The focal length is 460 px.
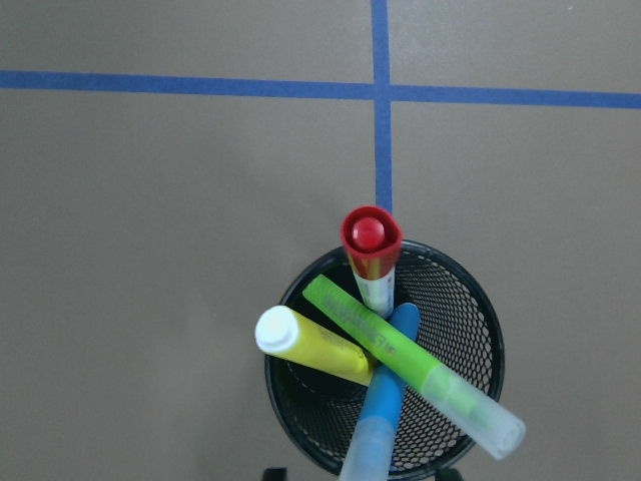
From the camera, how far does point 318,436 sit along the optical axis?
18.2 cm

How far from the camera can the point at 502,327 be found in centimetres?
27.6

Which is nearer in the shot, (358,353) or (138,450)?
(358,353)

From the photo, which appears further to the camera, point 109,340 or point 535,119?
point 535,119

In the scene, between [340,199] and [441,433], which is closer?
[441,433]

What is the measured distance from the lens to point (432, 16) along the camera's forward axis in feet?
0.933

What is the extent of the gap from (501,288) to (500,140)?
90 millimetres

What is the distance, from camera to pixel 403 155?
0.276 meters

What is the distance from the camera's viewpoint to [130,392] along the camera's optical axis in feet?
0.825

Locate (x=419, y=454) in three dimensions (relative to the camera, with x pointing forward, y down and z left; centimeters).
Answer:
(18.1, 8.5, -3.9)

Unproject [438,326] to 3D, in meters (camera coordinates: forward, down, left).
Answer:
(0.233, 0.044, -0.059)

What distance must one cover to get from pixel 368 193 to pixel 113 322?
0.524ft

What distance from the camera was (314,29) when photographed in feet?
0.905

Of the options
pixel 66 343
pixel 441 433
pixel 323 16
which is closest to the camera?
pixel 441 433

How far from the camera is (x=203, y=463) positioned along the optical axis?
25.3 centimetres

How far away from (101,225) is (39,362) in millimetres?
80

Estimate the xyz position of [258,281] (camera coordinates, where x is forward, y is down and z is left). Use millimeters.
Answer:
(263, 24, 35)

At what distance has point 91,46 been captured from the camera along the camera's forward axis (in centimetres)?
26.2

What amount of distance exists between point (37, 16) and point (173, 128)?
9.9 centimetres

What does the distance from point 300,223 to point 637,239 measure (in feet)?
0.695

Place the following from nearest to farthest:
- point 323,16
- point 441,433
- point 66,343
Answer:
point 441,433 → point 66,343 → point 323,16

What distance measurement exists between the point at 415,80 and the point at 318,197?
0.306 feet

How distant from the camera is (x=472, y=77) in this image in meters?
0.284
